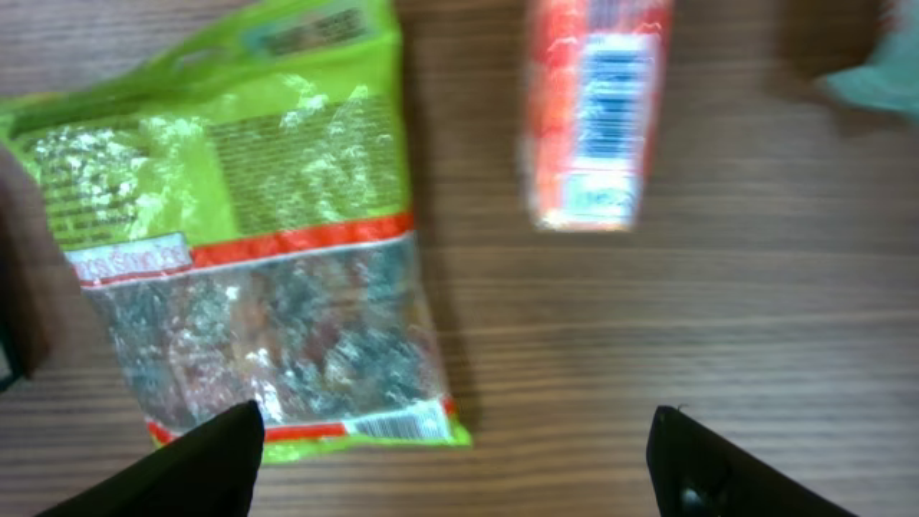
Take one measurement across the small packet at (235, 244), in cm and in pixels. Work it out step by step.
True span ≈ 12.4 cm
Edge pixels: (75, 272), (411, 215)
Span in pixels = √((411 - 75)² + (272 - 215)²) = 341 px
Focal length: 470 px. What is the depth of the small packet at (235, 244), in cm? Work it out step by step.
Depth = focal length · true span / span in pixels = 470 · 12.4 / 341 = 17.1 cm
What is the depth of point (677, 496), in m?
0.083
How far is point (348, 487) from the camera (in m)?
0.216
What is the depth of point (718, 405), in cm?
19.6
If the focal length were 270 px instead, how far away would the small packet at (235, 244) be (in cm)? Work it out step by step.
Depth = focal length · true span / span in pixels = 270 · 12.4 / 341 = 9.8 cm
